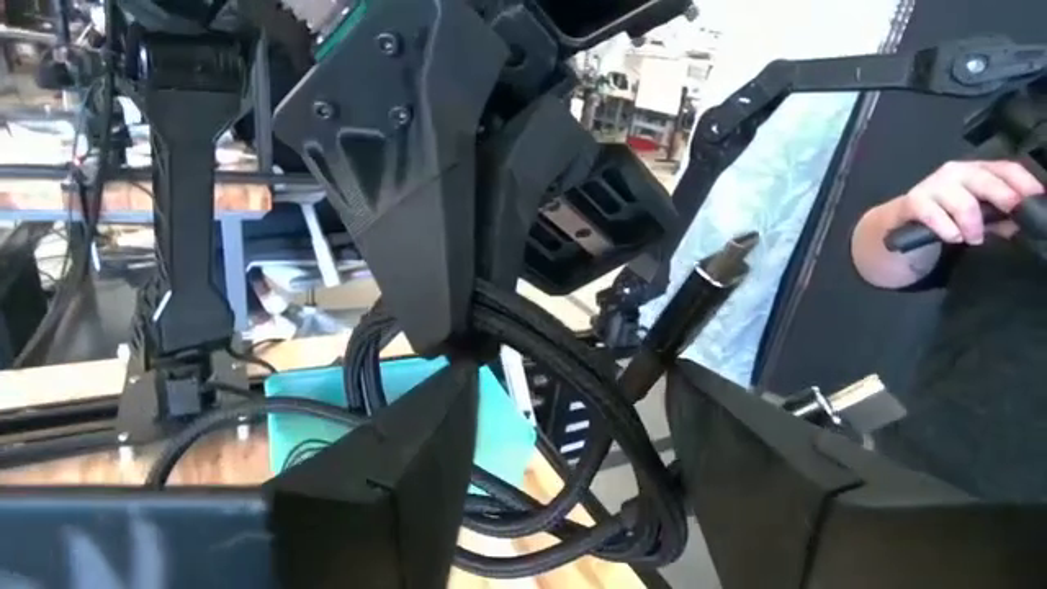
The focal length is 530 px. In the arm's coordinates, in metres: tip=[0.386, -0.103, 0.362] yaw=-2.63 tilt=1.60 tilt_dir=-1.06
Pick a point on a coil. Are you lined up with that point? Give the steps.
Coil: pixel (557, 350)
Where the gripper would land, going straight down: (576, 391)
Error right in the image ~ -0.005 m
Error up in the image ~ 0.004 m
Image right, in the arm's axes = (cos(yaw), sin(yaw)) = (cos(-2.63), sin(-2.63)) = (-0.872, -0.490)
Image up, in the arm's axes = (-sin(yaw), cos(yaw)) = (0.490, -0.872)
Move = error right * image right + error up * image up = -0.005 * (-0.872, -0.490) + 0.004 * (0.490, -0.872) = (0.006, -0.001) m
New position = tip + move = (0.386, -0.103) + (0.006, -0.001) = (0.392, -0.104) m
Distance to move = sqrt(0.006**2 + (-0.001)**2) = 0.006 m
Lined up (within 0.02 m)? 0.006 < 0.02, so yes
